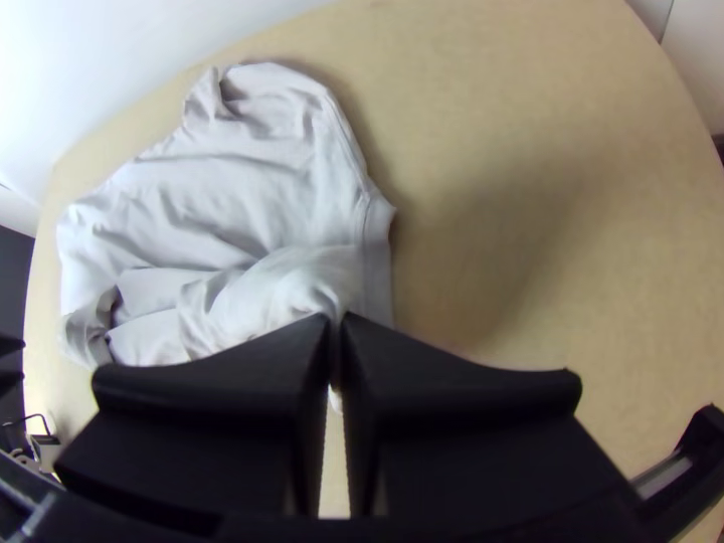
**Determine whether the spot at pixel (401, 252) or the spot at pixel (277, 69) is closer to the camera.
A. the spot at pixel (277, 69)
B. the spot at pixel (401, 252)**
B

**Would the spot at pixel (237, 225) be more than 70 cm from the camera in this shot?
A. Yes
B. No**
B

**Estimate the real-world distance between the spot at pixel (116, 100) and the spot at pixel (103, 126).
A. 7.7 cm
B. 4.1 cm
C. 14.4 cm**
A

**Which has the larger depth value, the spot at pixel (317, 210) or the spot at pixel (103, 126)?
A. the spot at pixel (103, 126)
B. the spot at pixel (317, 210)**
A

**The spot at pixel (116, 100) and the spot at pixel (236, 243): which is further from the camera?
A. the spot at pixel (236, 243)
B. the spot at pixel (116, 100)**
B

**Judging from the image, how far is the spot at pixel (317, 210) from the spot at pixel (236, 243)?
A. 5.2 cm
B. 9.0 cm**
B

